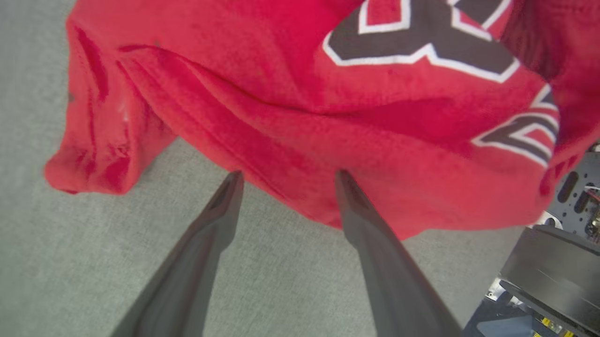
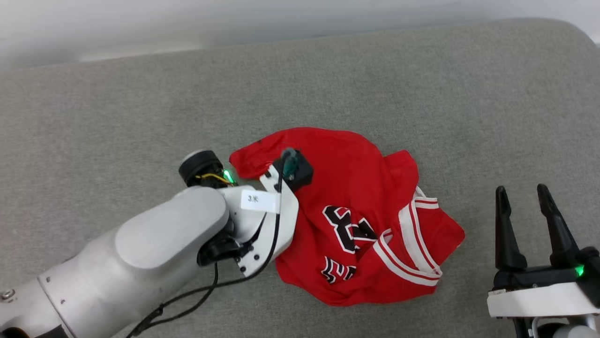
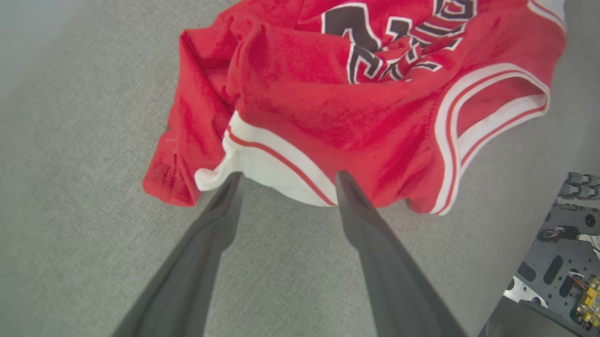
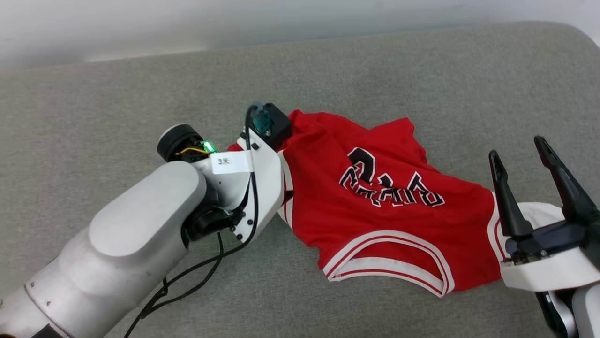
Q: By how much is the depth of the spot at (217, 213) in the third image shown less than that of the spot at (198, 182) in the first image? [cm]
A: 5.6 centimeters
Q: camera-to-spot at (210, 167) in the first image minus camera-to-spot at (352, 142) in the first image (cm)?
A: 3.3 centimeters
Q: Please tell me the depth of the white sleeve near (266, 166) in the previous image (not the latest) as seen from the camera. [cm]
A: 14.8 centimeters
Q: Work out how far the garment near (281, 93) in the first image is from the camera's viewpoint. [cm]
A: 10.5 centimeters
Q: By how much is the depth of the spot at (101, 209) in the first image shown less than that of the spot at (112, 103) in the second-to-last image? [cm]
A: 6.1 centimeters
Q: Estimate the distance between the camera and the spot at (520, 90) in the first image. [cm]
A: 8.3 centimeters
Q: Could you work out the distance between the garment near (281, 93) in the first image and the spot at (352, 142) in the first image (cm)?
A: 3.9 centimeters
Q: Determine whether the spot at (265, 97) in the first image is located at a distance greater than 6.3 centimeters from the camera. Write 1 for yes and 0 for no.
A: 1
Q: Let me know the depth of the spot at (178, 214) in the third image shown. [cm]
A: 17.9 centimeters
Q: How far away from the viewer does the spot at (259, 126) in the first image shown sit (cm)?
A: 10.8 centimeters
